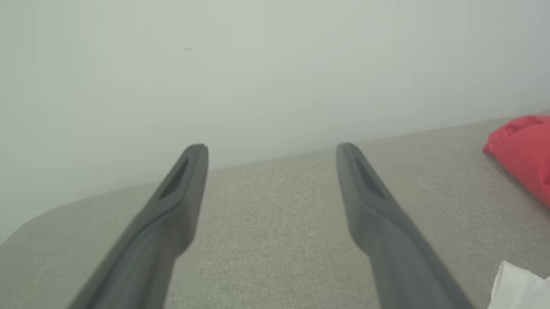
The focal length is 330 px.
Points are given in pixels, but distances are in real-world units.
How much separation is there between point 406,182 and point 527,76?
52.7 cm

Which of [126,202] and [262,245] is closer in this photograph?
[262,245]

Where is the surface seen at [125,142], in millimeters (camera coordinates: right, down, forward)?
(-302, -24, 658)

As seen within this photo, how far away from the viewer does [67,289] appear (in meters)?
0.328

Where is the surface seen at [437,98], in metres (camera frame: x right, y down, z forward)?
(0.344, -0.119, 0.672)

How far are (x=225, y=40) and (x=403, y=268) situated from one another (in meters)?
0.577

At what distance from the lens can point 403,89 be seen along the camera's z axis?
25.77 inches

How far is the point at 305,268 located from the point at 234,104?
41.2 centimetres

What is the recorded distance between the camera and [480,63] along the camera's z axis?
643 millimetres

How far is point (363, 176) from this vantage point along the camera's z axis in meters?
0.089

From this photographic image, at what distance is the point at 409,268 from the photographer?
0.212 ft

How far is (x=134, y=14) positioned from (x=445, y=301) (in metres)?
0.625

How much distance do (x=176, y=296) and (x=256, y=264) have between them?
0.075m

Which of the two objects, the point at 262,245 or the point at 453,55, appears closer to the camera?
the point at 262,245

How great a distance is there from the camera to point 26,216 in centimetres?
72.1

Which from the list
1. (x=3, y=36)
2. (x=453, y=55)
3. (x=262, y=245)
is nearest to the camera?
(x=262, y=245)

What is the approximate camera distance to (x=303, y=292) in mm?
274

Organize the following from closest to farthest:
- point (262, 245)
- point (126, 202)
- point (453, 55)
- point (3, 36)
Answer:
point (262, 245) → point (126, 202) → point (3, 36) → point (453, 55)

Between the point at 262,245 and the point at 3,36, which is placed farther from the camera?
the point at 3,36

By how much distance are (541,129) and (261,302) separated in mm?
333

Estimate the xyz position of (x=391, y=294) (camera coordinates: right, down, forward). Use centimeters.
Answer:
(2.3, 2.8, 6.7)

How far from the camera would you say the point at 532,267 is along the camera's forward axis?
253mm

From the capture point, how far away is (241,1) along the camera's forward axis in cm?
55.4
